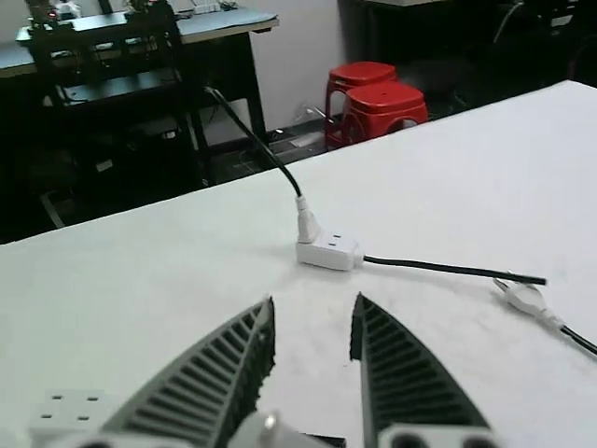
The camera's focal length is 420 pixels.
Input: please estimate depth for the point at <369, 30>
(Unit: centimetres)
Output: Depth: 199.1 centimetres.
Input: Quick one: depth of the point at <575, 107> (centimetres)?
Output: That's 56.3 centimetres.
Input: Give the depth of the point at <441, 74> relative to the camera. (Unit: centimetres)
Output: It's roughly 206.0 centimetres from the lens.
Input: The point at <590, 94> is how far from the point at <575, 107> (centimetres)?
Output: Around 5.6 centimetres.
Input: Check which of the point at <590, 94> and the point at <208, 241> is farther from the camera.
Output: I think the point at <590, 94>.
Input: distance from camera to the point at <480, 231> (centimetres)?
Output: Maybe 39.9 centimetres.
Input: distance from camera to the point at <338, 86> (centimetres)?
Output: Depth: 181.7 centimetres.
